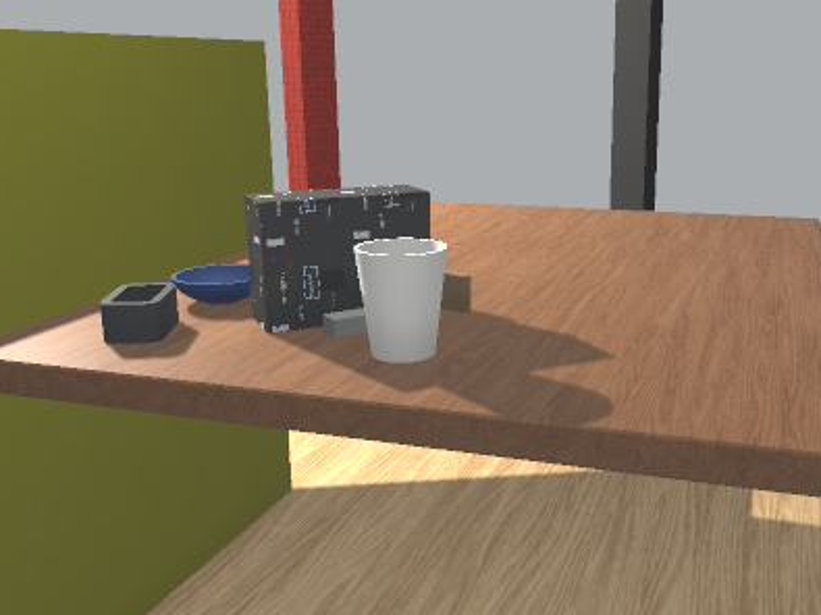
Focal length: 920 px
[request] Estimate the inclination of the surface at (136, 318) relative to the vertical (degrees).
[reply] approximately 0°
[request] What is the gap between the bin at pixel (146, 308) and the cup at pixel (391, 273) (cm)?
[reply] approximately 18.4 cm
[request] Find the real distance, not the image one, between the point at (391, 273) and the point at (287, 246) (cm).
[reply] approximately 14.4 cm
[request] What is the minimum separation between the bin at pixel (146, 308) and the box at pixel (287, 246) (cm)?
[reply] approximately 6.6 cm
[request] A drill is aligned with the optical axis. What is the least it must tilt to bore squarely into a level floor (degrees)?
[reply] approximately 75°
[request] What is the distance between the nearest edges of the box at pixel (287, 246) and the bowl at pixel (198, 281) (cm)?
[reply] approximately 3.4 cm
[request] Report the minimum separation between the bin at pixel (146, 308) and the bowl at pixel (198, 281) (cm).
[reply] approximately 2.7 cm
